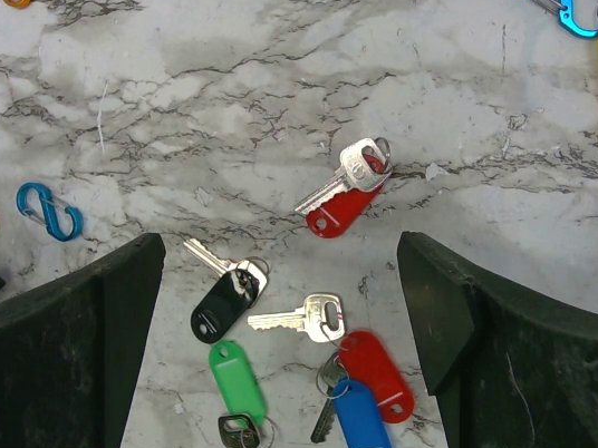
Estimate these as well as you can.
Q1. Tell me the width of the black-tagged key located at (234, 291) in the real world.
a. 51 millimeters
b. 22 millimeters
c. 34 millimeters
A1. b

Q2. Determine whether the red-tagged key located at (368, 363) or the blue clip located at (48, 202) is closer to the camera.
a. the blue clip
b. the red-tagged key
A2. b

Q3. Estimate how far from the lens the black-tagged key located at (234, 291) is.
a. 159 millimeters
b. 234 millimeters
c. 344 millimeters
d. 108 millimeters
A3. b

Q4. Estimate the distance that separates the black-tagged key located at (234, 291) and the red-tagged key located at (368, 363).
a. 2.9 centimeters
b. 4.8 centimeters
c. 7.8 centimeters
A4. c

